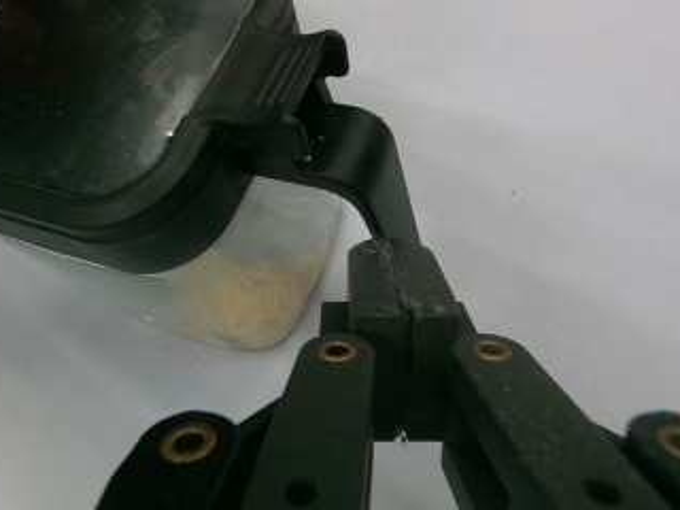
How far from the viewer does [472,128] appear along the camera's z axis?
180 mm

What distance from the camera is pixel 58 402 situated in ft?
0.520

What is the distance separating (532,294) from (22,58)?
0.148 m

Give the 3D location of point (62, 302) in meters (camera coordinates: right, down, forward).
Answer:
(-0.105, 0.018, 0.177)

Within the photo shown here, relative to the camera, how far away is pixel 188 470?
0.052 metres

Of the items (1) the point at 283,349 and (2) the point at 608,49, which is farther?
(2) the point at 608,49

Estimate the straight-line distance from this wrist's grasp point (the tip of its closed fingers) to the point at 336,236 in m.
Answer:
0.059

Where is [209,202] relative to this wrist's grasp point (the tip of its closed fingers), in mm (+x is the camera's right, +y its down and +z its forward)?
(-36, -16, -22)

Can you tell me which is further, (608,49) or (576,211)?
(608,49)

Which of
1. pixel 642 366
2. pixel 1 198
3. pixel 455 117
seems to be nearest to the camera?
pixel 1 198

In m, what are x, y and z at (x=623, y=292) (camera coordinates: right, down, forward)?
(0.088, 0.012, 0.140)

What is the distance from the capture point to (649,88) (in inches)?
6.84

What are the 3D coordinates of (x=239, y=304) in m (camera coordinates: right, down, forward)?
(-0.034, 0.017, 0.155)

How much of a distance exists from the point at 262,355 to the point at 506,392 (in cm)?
10.4

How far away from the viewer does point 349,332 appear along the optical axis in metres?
0.081

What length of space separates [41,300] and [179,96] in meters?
0.132

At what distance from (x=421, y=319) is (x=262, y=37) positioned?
6.3 cm

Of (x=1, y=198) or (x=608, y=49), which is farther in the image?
(x=608, y=49)

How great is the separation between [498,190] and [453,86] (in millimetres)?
55

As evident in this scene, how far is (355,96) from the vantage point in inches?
7.84

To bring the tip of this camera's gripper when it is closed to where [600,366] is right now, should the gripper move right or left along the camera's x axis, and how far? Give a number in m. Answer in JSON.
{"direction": "right", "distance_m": 0.064}

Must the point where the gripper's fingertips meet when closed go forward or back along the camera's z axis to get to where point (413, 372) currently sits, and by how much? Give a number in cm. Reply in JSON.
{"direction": "back", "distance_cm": 3.7}

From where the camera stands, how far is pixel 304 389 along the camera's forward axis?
2.47 inches

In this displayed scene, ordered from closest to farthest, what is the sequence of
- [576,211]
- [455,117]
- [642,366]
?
[642,366] < [576,211] < [455,117]

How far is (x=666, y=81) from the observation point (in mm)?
174

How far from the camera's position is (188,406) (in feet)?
0.490

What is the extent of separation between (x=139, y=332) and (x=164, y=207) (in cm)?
9.9
